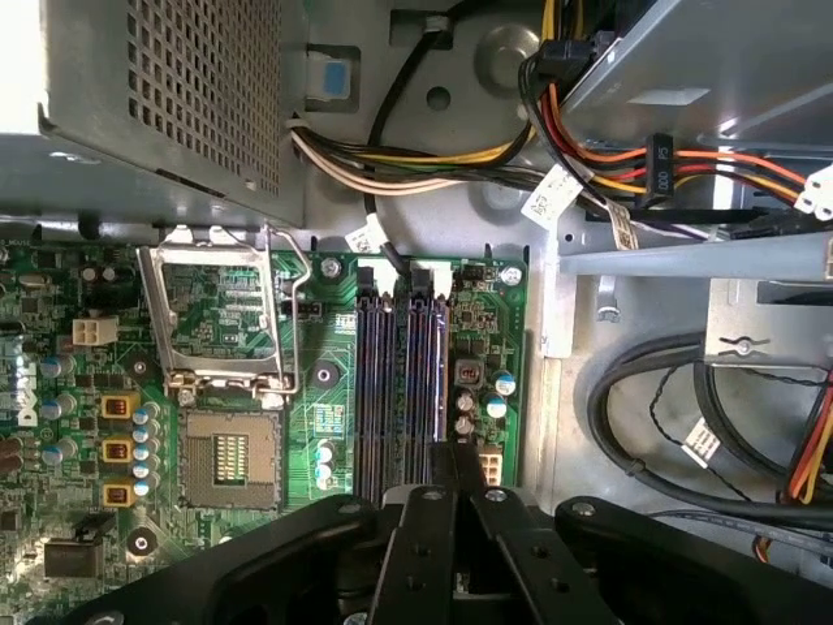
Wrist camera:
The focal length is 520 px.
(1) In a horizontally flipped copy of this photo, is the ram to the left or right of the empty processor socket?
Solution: Left.
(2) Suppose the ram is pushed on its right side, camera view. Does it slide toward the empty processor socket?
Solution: Yes.
